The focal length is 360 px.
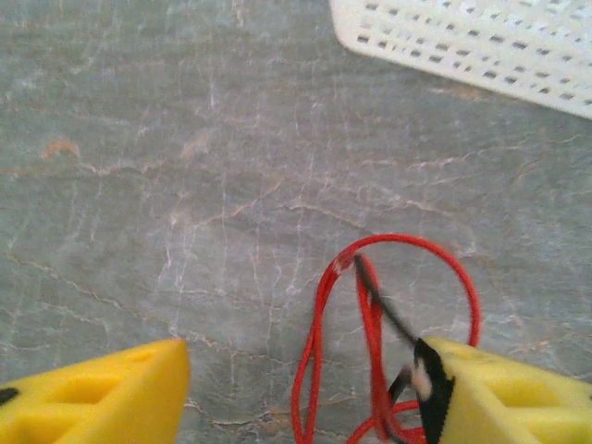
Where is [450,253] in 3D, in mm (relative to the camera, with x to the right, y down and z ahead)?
(81, 16, 185)

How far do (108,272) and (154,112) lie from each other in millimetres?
95

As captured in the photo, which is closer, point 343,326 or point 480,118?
point 343,326

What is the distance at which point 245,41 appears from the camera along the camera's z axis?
230 mm

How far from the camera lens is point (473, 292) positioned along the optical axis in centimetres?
17.9

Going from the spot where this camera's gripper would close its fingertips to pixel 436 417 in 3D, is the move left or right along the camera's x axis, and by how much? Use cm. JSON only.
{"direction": "right", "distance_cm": 3.1}

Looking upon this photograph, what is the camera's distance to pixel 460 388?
68mm

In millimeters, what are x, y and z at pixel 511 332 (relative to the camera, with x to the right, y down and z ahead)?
(105, 52, 172)

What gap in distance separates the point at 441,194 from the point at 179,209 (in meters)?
0.14

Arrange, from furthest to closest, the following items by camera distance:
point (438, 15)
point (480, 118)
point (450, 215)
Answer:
point (480, 118)
point (450, 215)
point (438, 15)

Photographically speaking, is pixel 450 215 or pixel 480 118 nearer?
pixel 450 215

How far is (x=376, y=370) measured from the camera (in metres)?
0.16

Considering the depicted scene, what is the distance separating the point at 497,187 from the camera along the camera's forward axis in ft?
0.65

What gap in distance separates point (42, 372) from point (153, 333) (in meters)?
0.05

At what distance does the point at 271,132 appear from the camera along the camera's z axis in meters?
0.21

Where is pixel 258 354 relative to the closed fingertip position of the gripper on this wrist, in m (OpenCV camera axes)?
(-0.016, 0.025, 0.072)

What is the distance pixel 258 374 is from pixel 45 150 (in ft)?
0.54

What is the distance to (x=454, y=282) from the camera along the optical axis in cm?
18.0

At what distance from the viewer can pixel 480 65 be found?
0.19 metres

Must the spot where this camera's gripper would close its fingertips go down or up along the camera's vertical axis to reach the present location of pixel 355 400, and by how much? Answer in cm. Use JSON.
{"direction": "down", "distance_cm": 4.4}

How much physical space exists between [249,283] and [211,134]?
8.8 cm

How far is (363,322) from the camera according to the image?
17.2 cm

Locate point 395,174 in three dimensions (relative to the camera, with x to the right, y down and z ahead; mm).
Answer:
(57, -27, 200)

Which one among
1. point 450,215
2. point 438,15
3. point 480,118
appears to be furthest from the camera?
point 480,118

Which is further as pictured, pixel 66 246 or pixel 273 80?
pixel 273 80

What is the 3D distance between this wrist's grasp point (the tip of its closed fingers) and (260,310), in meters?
0.08

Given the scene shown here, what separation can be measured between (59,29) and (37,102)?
56 mm
